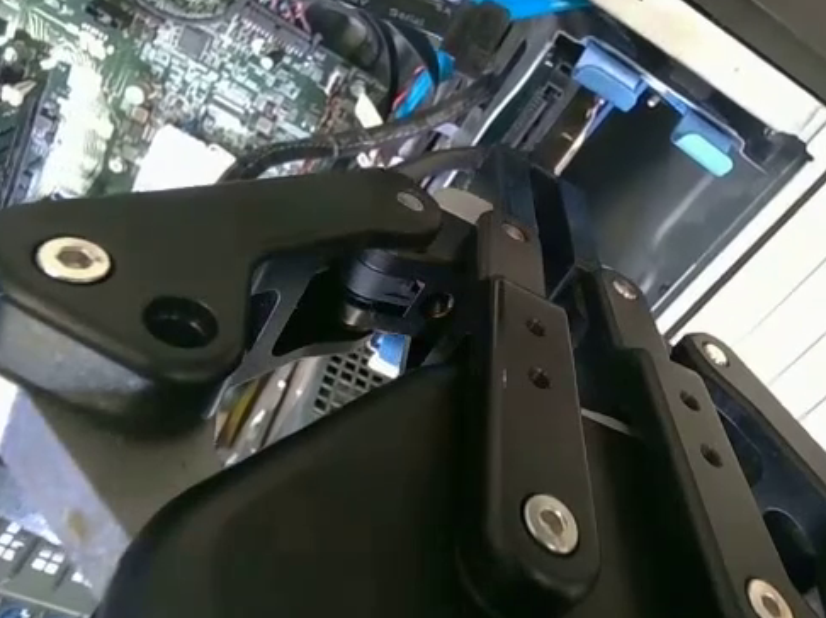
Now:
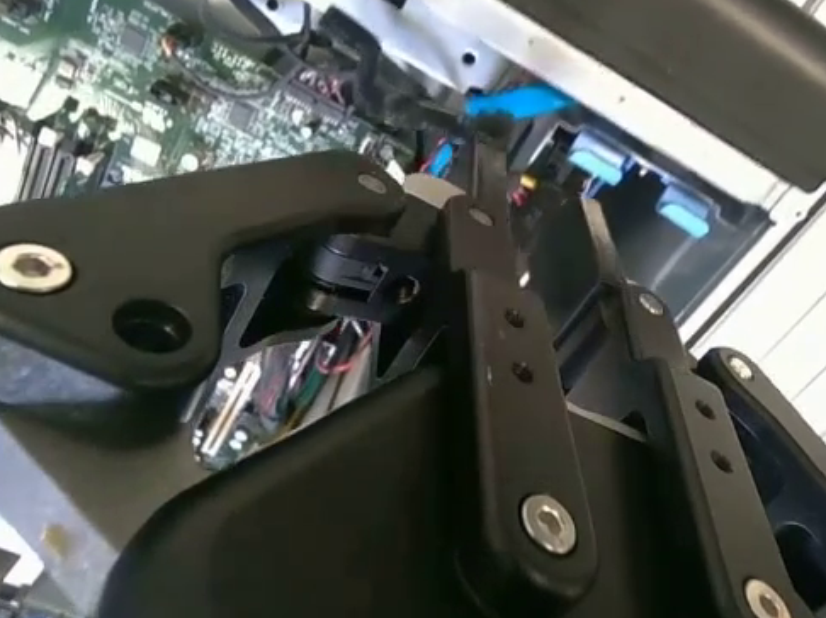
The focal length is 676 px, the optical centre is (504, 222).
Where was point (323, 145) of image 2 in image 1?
[287, 81]
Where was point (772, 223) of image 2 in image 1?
[809, 157]
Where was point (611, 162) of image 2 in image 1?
[622, 83]
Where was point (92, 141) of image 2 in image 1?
[22, 68]
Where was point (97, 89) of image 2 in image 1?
[25, 6]
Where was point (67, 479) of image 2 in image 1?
on the gripper
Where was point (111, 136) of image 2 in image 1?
[44, 64]
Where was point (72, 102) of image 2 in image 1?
out of view
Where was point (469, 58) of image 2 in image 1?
out of view
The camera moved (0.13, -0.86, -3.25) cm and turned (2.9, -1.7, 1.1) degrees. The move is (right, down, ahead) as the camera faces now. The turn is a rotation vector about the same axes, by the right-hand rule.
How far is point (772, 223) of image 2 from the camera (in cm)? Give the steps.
Same point in image 1: (809, 157)
Lens distortion: small
Corrected for the turn = (809, 157) rotated by (-2.9, 1.7, -1.1) degrees = (831, 185)
Disparity in x = 831 - 772 = 59 px
Pixels from centre = 831 - 504 = 327 px
Depth = (focal length × move right - pixels from centre × move ahead) / disparity = (676 × 0.13 - 327 × (-3.25)) / 59 = (87.88 - (-1062.75)) / 59 = 1150.63 / 59 = 19.5 cm
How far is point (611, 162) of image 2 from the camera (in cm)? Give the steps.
Same point in image 1: (622, 83)
Lens distortion: small
Corrected for the turn = (622, 83) rotated by (-2.9, 1.7, -1.1) degrees = (639, 115)
Disparity in y = 115 - 162 = -47 px
Pixels from centre = 115 - 222 = -107 px
Depth = (focal length × move down - pixels from centre × move ahead) / disparity = (676 × (-0.86) - (-107) × (-3.25)) / (-47) = (-581.36 - 347.75) / (-47) = -929.11 / (-47) = 19.8 cm
